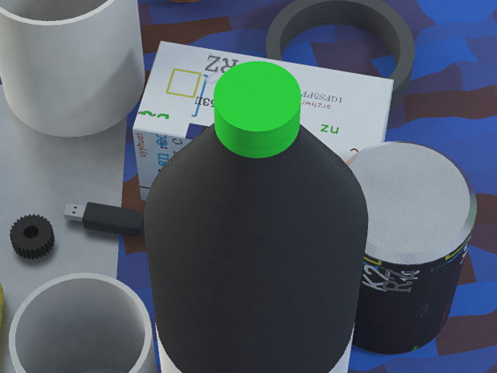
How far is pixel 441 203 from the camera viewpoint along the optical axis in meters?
0.67

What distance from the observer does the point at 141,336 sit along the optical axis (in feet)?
2.19

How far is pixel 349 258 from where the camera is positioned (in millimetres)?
502

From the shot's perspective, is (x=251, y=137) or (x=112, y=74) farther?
(x=112, y=74)

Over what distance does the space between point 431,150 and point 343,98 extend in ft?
0.26

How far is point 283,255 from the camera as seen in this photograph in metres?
0.48

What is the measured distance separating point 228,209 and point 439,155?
0.23m

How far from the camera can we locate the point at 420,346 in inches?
29.05

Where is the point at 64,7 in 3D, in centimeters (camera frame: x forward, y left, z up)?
(85.0, 11.8, 11.5)

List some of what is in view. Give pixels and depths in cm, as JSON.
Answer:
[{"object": "bottle", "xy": [255, 238], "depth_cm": 47.7}, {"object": "can", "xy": [410, 244], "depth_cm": 65.3}]

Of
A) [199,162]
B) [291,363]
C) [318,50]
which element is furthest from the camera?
[318,50]

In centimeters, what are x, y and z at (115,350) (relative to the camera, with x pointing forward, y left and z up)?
(71.0, 7.1, -8.8)

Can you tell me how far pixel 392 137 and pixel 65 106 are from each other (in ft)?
0.66

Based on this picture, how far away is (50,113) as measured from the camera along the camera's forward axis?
0.80 meters

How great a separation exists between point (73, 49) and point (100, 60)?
0.075 ft

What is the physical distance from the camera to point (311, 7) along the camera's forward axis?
0.85 meters

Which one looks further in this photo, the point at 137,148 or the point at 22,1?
the point at 22,1

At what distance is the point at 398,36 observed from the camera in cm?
83.5
